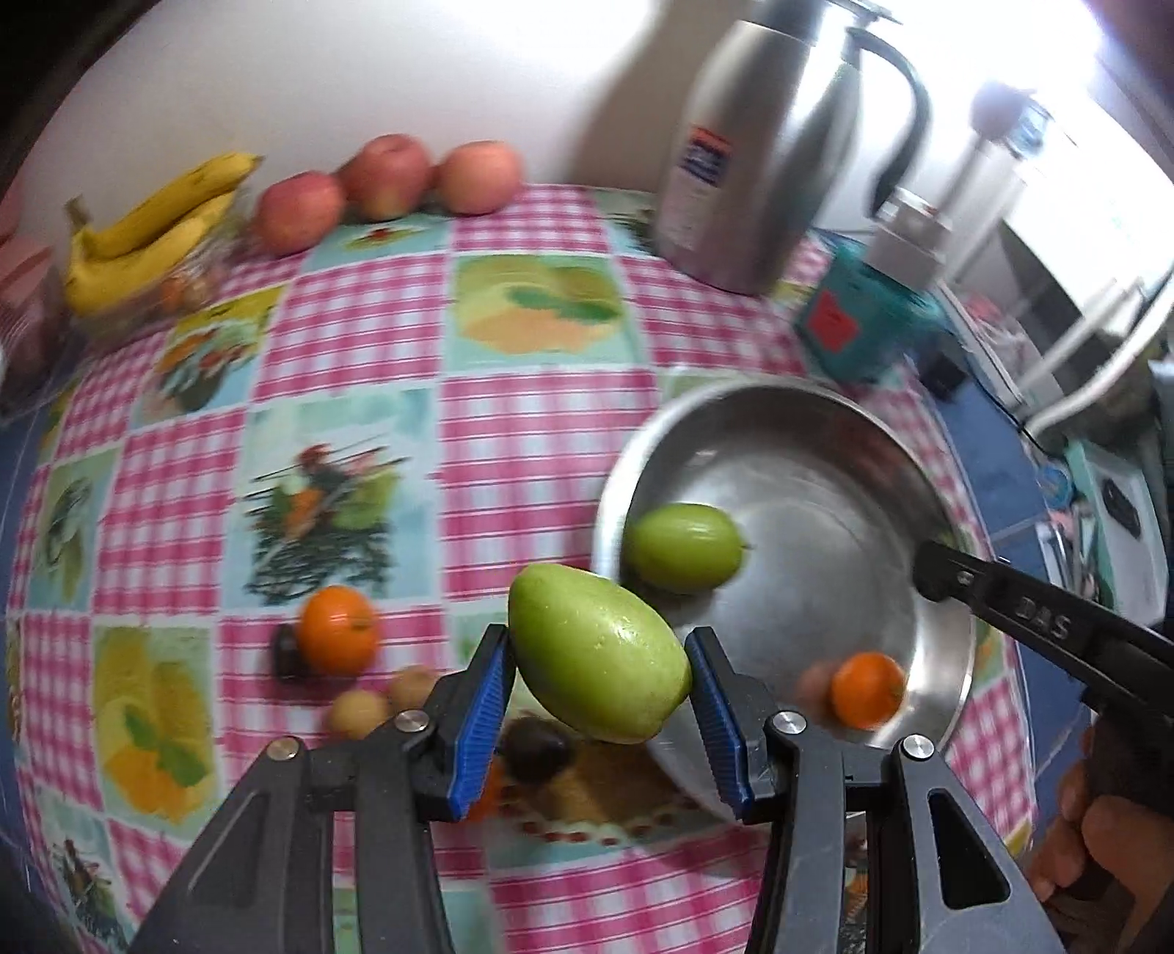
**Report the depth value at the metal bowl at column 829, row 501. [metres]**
about 0.243m

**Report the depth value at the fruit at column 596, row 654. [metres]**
about 0.096m

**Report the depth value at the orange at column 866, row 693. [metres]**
about 0.172m

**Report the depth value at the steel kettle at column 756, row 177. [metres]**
about 0.222m

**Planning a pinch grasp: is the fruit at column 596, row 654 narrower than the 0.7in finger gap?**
no

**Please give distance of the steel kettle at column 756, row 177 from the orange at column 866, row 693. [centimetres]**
about 31.3cm

